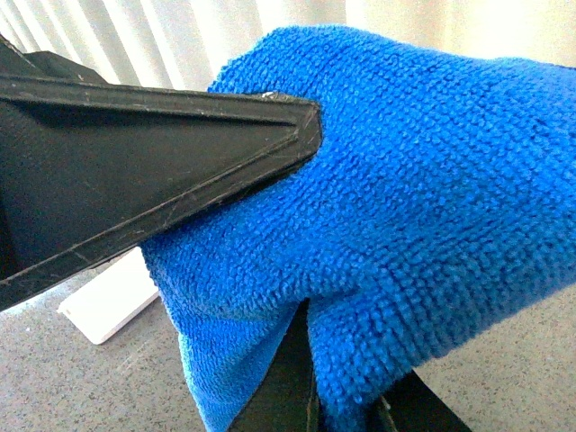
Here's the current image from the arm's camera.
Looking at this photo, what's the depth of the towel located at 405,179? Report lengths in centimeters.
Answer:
6.5
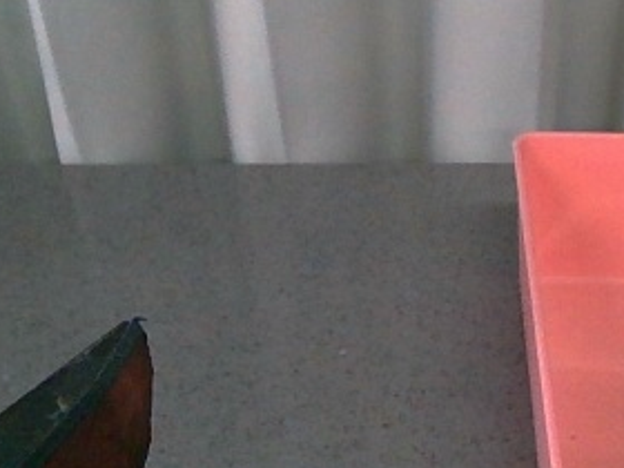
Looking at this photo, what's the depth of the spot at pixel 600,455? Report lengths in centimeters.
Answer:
45.1
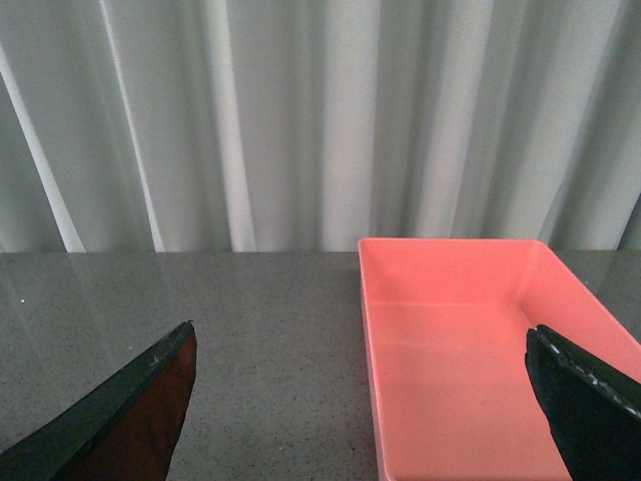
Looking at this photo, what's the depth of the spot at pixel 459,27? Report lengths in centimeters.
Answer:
53.6
